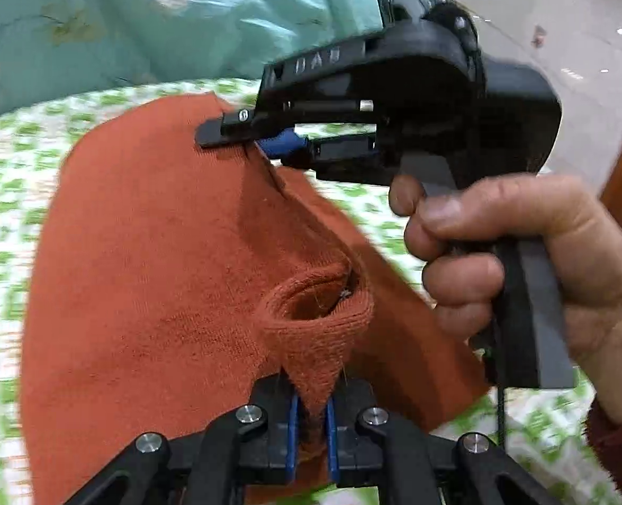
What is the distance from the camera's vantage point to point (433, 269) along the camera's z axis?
0.116 meters

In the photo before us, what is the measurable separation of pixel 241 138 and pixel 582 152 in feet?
5.812

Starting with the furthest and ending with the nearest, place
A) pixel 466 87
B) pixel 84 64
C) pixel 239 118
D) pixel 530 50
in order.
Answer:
pixel 530 50, pixel 84 64, pixel 239 118, pixel 466 87

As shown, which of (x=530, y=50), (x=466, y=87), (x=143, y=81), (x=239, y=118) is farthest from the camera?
(x=530, y=50)

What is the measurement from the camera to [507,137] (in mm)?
107

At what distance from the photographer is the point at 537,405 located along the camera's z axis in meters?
0.185

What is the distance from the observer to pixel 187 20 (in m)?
0.339

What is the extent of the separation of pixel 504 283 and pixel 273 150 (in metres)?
0.144

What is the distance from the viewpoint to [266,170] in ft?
0.556

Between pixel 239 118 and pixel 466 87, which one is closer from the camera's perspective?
pixel 466 87

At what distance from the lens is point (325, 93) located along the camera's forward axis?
0.121 metres

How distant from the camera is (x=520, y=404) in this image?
0.186 m

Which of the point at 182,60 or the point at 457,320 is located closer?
the point at 457,320

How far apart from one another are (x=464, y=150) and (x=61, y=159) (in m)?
0.401

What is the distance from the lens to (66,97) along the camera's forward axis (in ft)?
1.042

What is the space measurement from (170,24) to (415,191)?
16.61 inches

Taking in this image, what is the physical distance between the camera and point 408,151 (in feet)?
0.427

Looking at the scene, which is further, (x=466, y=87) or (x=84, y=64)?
(x=84, y=64)

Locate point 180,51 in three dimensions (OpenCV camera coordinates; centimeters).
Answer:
(-18.2, -28.4, 37.1)

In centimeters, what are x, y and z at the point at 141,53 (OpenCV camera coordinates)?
(-23.4, -27.8, 34.7)

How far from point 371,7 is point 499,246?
592 mm

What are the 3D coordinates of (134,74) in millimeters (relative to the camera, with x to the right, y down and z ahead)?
(-247, -253, 362)

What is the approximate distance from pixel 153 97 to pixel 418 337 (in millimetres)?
417
